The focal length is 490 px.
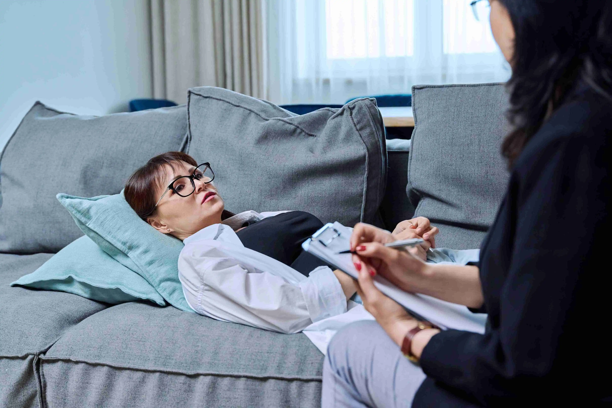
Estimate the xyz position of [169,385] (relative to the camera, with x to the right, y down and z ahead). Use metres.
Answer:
(-0.27, 0.36, 0.98)

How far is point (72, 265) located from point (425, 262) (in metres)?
0.94

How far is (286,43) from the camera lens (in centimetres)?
338

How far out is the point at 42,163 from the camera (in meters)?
1.72

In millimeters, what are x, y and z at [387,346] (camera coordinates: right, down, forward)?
(124, 215, 737)

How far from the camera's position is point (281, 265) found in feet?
3.80

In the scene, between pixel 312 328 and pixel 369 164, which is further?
pixel 369 164

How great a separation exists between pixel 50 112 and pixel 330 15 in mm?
2009

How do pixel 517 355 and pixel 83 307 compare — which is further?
pixel 83 307

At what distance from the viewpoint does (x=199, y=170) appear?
1516 millimetres

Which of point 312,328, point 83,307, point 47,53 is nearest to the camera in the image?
point 312,328

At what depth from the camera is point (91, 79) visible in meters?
2.84

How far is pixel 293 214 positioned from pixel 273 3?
8.06ft

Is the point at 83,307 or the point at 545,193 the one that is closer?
the point at 545,193

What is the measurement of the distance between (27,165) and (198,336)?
1.12 m

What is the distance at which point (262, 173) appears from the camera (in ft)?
4.89

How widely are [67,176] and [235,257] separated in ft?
2.86

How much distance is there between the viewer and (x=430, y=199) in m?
1.46

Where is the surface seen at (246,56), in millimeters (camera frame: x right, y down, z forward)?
(-408, -1017, 3375)

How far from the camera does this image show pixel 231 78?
11.3ft

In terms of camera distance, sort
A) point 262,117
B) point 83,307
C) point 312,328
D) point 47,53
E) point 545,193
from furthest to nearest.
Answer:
1. point 47,53
2. point 262,117
3. point 83,307
4. point 312,328
5. point 545,193

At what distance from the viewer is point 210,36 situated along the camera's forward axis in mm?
3365

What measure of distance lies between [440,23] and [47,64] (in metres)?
2.29
